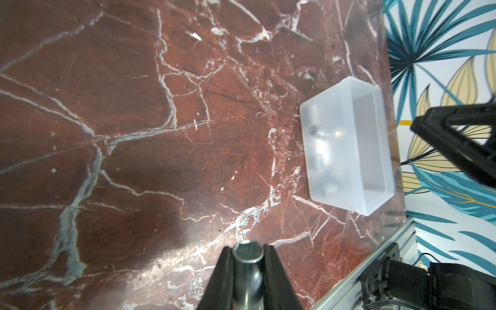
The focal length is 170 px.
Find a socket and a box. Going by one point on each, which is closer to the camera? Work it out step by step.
Socket: at (247, 273), depth ~ 7.4 cm
Box: at (322, 150), depth ~ 22.2 cm
Comparison: 7.4 < 22.2
Closer to the camera: socket
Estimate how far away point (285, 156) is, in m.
0.22
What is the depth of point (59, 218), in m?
0.10
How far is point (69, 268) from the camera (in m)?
0.10
